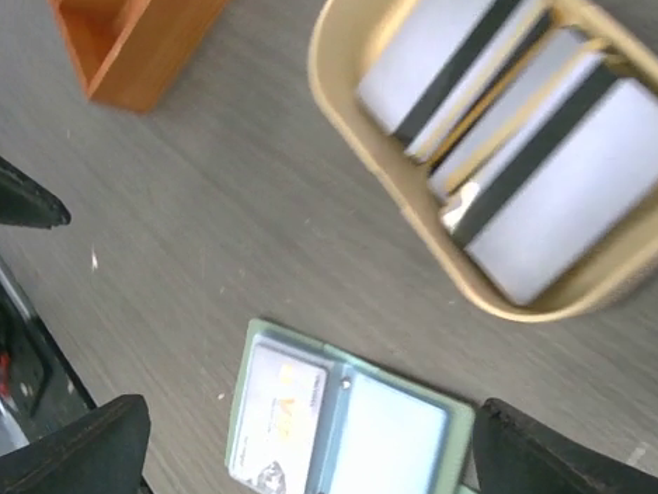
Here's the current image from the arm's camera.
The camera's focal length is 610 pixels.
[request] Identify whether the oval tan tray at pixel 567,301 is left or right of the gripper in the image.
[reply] Right.
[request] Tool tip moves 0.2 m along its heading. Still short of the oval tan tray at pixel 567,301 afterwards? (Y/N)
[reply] N.
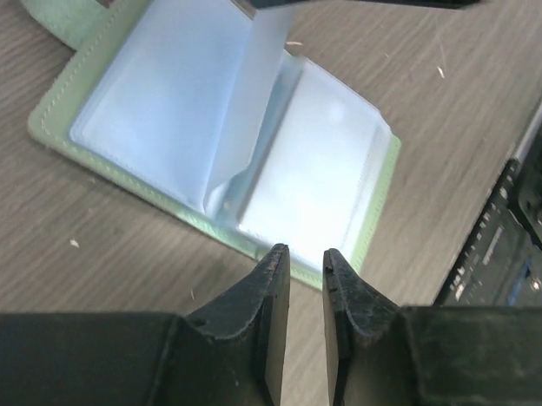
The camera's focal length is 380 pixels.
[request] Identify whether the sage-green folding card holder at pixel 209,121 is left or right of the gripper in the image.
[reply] Left.
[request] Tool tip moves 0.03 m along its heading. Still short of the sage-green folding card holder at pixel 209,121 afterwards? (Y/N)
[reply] Y.
